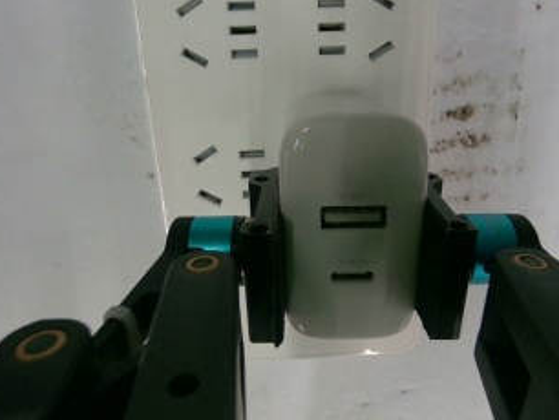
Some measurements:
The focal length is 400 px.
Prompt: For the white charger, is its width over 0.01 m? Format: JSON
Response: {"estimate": true}

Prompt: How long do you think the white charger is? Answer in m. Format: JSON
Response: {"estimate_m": 0.068}

